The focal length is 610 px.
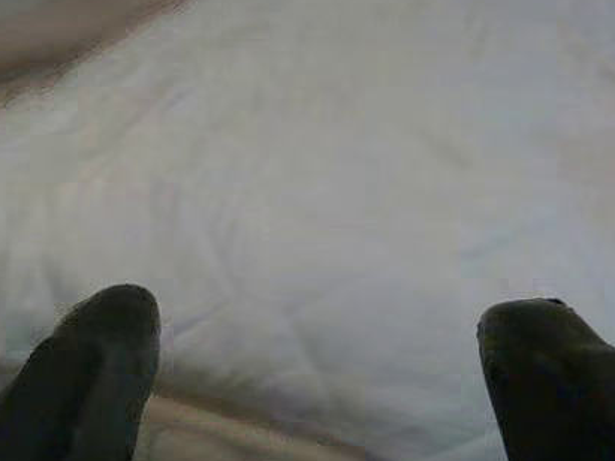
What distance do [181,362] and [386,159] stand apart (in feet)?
0.728

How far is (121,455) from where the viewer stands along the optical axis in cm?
7.9

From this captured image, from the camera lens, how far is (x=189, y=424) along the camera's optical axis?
14.18 inches

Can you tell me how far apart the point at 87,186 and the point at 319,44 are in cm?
35.3

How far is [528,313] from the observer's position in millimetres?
96

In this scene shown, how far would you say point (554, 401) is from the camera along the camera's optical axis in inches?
3.03

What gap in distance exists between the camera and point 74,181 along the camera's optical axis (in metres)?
0.477

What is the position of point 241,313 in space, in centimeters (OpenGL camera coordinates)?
(-3.9, -4.9, -36.0)

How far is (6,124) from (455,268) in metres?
0.450

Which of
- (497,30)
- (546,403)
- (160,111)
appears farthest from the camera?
(497,30)

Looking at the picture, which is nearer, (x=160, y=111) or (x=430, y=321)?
(x=430, y=321)

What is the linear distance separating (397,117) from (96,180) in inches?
10.07

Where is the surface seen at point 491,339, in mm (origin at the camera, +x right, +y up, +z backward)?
(30, -18, -101)

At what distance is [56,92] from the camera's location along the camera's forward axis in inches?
25.64

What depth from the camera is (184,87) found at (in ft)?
2.062

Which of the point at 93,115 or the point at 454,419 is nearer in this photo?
the point at 454,419

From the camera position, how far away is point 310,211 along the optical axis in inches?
16.44

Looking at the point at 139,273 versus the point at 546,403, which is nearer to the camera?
the point at 546,403

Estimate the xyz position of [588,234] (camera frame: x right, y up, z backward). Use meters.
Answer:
(0.173, -0.003, -0.389)

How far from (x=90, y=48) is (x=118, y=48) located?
0.046 metres

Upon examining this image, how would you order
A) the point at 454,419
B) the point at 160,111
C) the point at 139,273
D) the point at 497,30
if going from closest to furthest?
the point at 454,419
the point at 139,273
the point at 160,111
the point at 497,30

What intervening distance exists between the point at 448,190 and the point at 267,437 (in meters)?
0.207

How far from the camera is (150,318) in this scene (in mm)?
99
